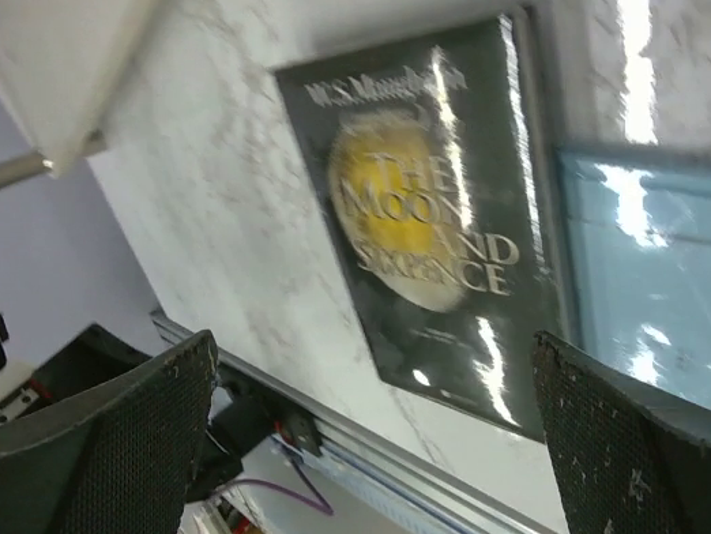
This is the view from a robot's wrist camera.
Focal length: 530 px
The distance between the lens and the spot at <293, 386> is 59.5 centimetres.
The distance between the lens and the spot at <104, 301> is 82.6 centimetres.
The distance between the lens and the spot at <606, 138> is 20.8 centimetres.
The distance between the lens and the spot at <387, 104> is 23.8 centimetres.
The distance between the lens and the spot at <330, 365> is 49.8 centimetres.
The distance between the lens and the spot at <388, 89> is 23.3 centimetres.
